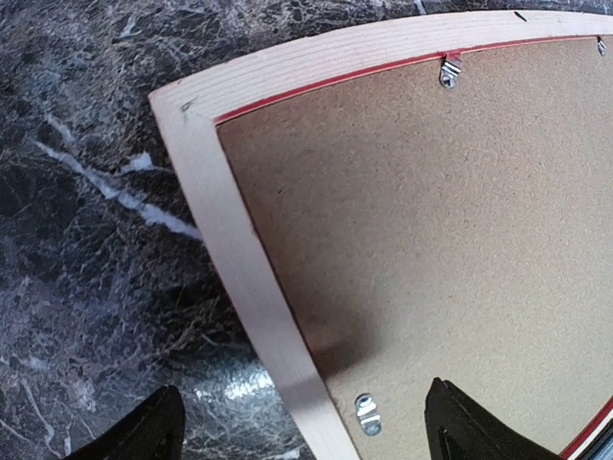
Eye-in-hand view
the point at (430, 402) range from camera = 89 mm
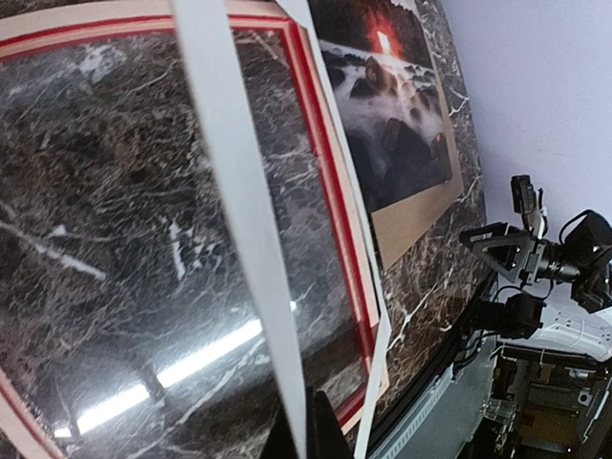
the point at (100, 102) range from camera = 174 mm
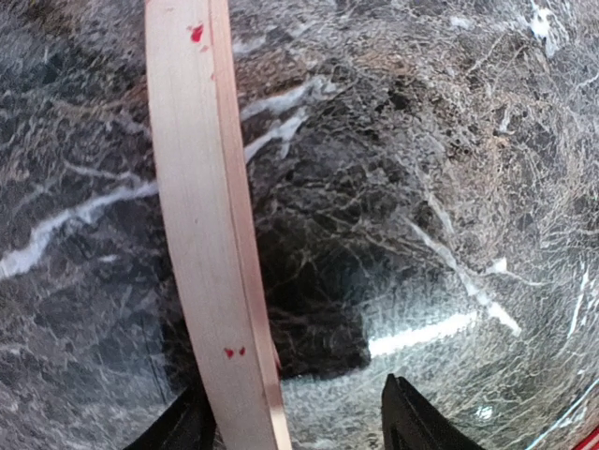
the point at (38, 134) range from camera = 75 mm
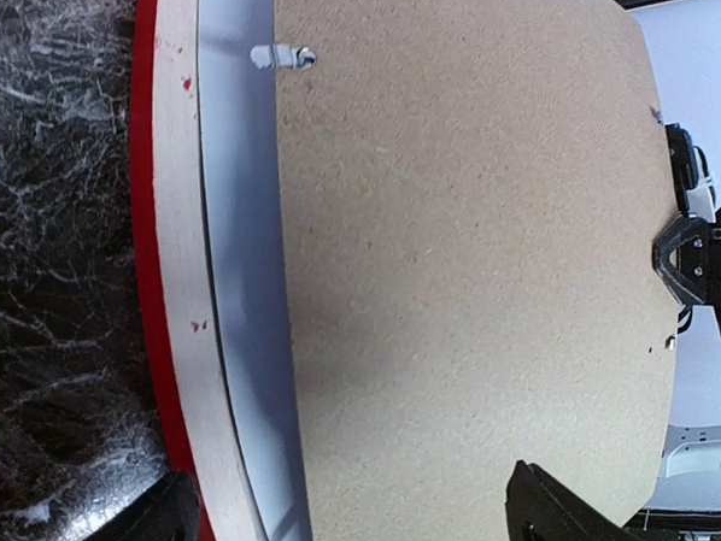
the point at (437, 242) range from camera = 146 mm
